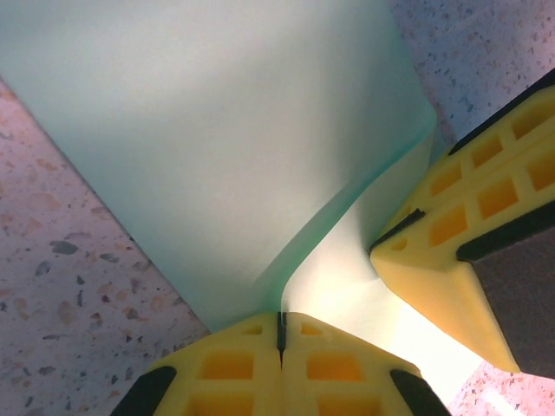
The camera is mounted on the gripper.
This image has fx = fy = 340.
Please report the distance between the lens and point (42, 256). Roughly 7.2 cm.
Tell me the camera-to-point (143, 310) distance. Roughly 8.1 cm.
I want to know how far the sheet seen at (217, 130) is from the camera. Roughly 8.3 cm.
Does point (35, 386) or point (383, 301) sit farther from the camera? Point (383, 301).
